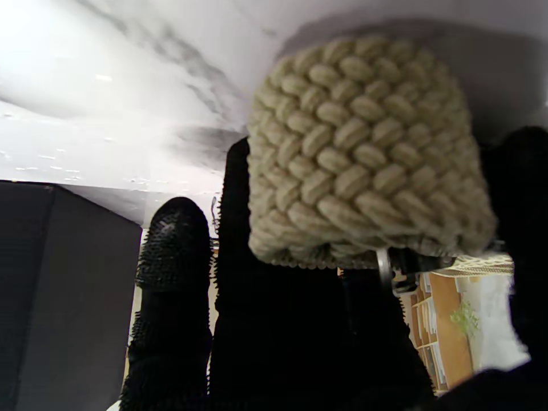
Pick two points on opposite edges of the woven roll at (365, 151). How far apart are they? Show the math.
Actual size ≈ 4.5 cm
Edges: (250, 152), (477, 151)
Apparent size = sqrt((477 - 250)^2 + (152 - 151)^2) = 227 px
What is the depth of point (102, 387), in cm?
22.2
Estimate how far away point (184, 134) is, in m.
0.096
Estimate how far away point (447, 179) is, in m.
0.055
